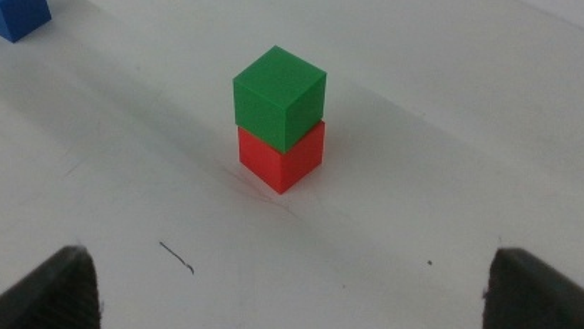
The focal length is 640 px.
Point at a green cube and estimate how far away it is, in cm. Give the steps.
Position in the image: (279, 87)
Opposite edges: (255, 134), (301, 60)
Apparent span = sqrt((301 - 255)^2 + (134 - 60)^2) = 87 px
Actual span: about 6.6 cm
Distance = focal length * actual span / apparent span = 640 * 6.6 / 87 = 48.6 cm
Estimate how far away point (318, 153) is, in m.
0.534
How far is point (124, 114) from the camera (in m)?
0.584
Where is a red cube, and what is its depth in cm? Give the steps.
Position in the image: (277, 167)
Opposite edges: (241, 161), (322, 155)
Apparent span = sqrt((322 - 241)^2 + (161 - 155)^2) = 81 px
Actual span: about 6.7 cm
Distance = focal length * actual span / apparent span = 640 * 6.7 / 81 = 52.9 cm
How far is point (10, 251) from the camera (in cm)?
49.4
